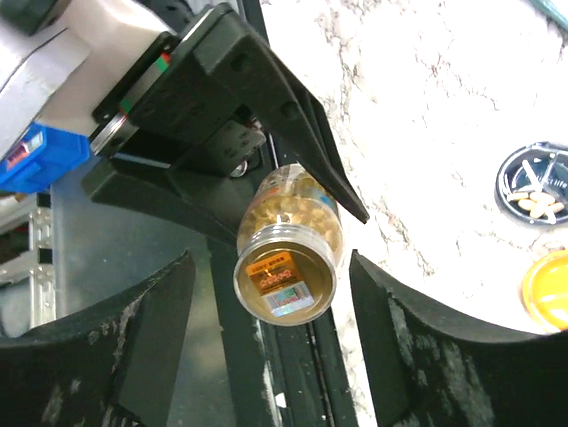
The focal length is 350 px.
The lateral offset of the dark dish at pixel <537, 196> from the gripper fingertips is 23.2 cm to the right.
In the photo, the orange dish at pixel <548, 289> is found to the right of the gripper.
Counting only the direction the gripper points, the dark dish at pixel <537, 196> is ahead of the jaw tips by 12.9 cm.
